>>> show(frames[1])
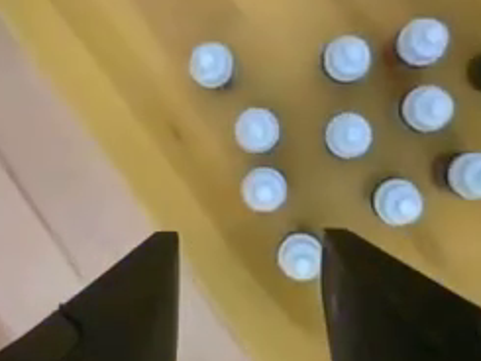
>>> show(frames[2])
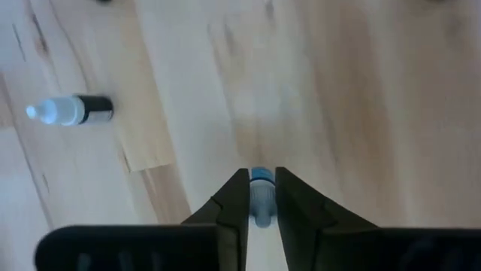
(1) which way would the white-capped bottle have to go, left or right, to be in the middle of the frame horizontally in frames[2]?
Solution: right
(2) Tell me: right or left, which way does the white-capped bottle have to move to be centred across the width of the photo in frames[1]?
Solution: left
